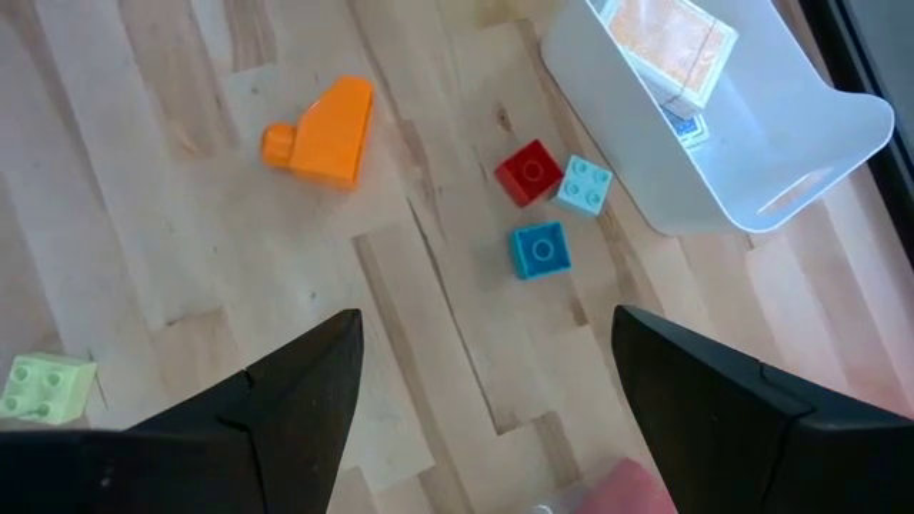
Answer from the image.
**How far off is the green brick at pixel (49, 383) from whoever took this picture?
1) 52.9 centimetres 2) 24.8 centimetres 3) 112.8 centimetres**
2

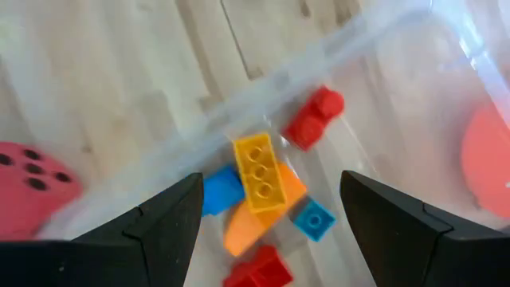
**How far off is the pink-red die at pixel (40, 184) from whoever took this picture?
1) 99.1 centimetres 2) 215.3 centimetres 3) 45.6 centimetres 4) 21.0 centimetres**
4

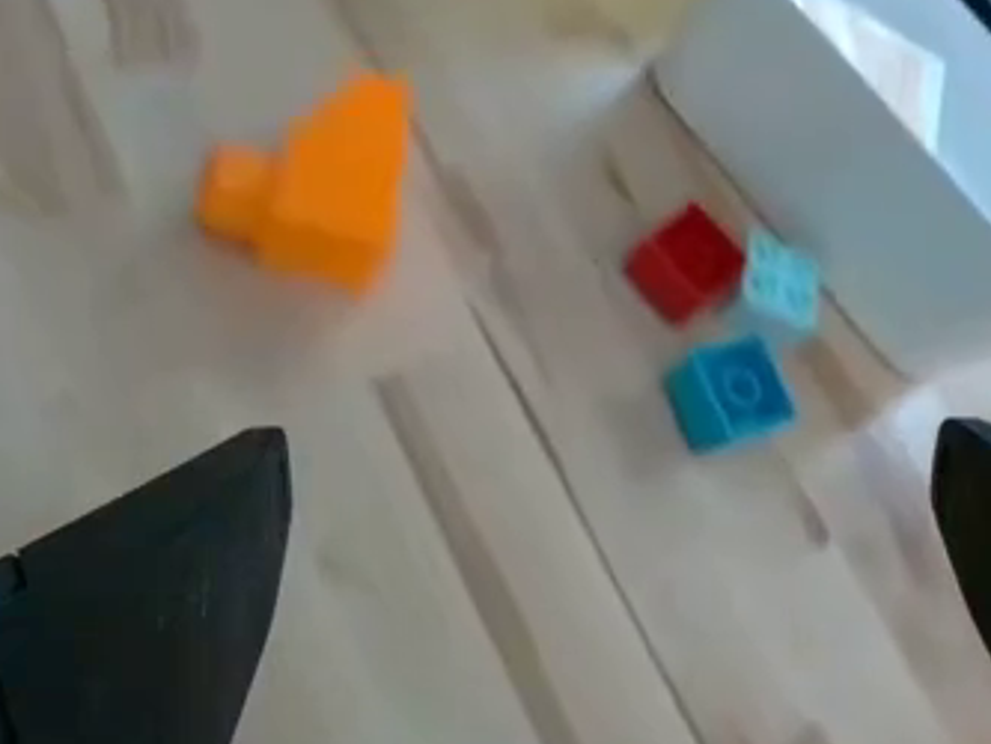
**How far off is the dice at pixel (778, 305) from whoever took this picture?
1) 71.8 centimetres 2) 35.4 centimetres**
2

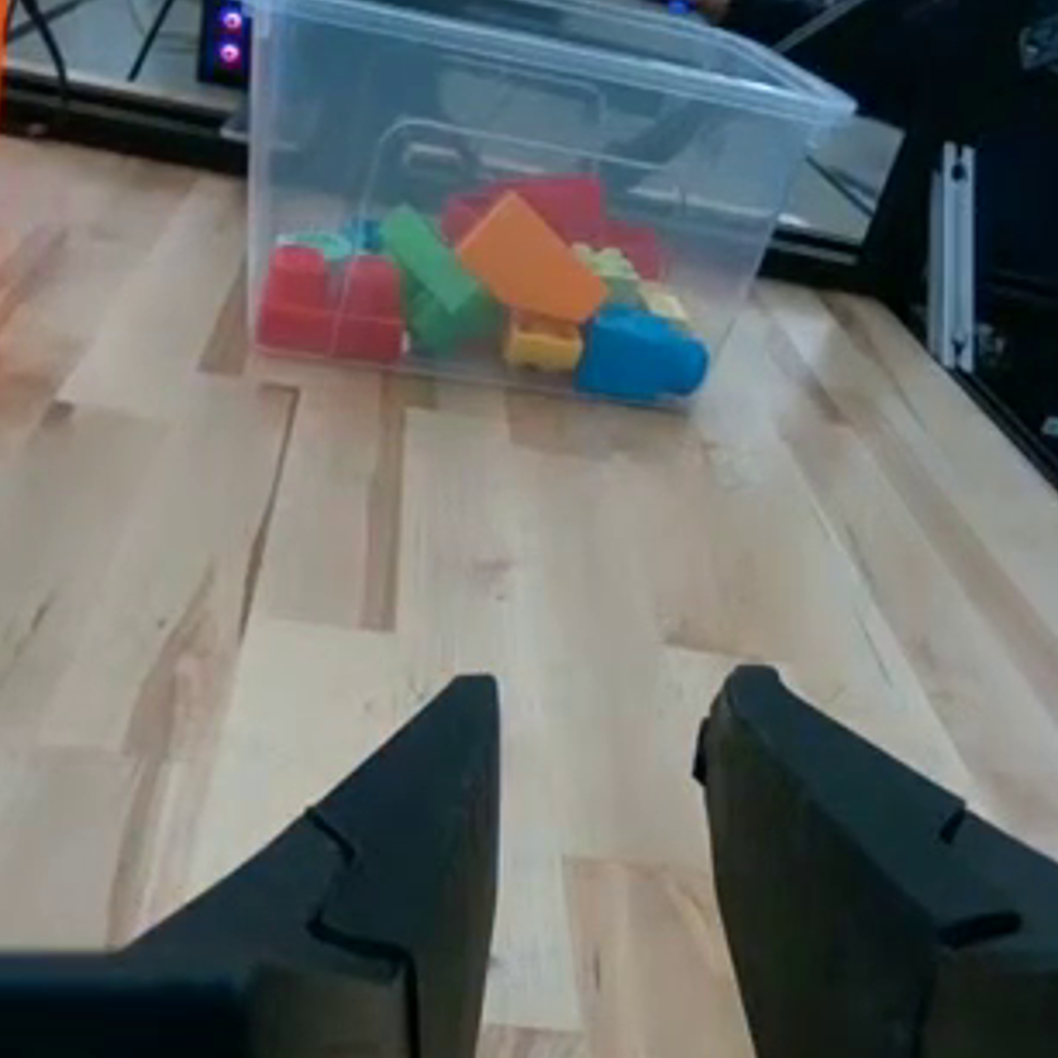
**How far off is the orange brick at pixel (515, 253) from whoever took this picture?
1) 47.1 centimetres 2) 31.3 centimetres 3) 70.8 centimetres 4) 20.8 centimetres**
1

